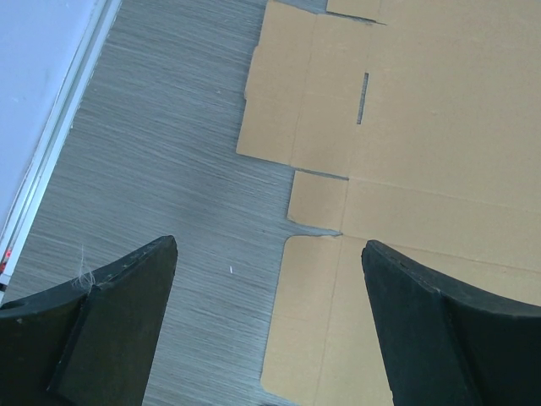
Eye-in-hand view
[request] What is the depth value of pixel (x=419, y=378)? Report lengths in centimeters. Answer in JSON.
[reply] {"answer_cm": 9.2}
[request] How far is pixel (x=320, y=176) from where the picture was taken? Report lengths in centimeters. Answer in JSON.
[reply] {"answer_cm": 35.2}
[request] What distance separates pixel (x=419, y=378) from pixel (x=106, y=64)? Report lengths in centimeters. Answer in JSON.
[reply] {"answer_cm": 41.2}
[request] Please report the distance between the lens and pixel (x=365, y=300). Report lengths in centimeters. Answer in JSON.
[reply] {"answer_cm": 33.9}
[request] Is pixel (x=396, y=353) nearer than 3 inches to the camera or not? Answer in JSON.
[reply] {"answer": false}
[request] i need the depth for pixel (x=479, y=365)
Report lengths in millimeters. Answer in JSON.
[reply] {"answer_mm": 66}
